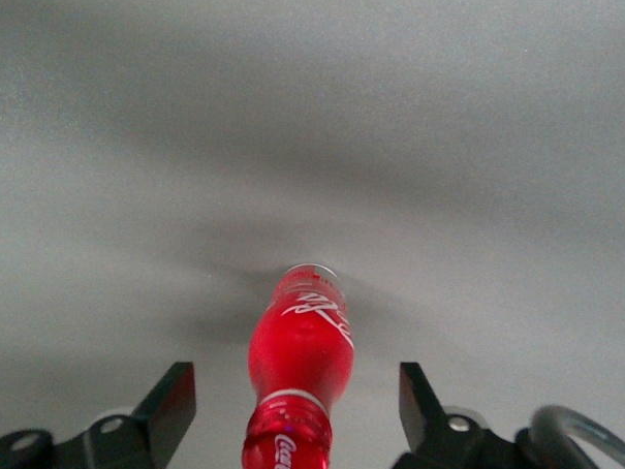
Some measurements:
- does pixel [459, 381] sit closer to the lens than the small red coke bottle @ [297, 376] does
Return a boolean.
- False
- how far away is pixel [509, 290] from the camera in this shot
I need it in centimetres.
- 29.8 cm.
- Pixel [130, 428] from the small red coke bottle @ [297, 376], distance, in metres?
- 0.058 m.
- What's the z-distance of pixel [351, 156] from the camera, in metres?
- 0.286 m.
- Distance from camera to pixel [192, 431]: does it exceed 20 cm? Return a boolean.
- True
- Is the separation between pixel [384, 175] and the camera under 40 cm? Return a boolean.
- True
